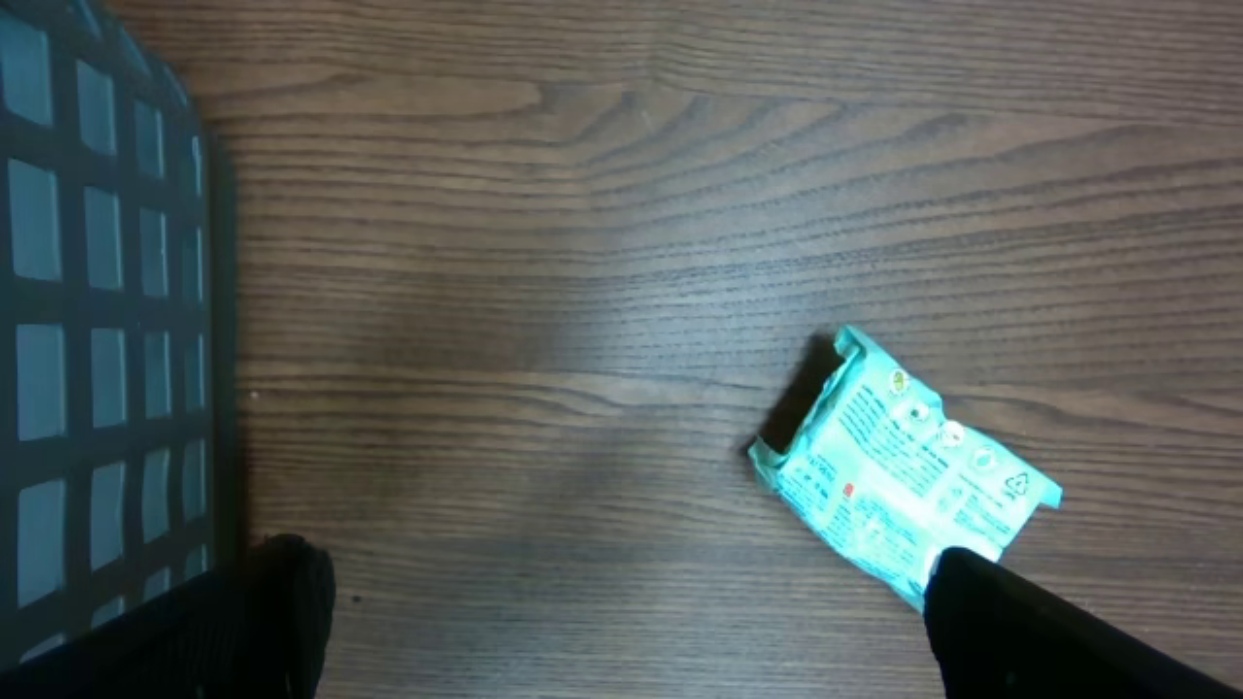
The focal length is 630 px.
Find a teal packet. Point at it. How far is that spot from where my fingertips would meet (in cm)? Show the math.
Where the fingertips would meet: at (617, 575), depth: about 9.5 cm
Teal packet: at (900, 482), depth: about 25.0 cm
Forward = object depth - fingertip depth = 25.0 - 9.5 = 15.5 cm
Right of the fingertips: about 11.1 cm
Down from the fingertips: about 1.8 cm
Total distance = sqrt(forward^2 + right^2 + down^2) = sqrt(15.5^2 + 11.1^2 + 1.8^2) = 19.1 cm
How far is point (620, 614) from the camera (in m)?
0.268
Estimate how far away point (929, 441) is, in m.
0.250
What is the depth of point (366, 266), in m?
0.263
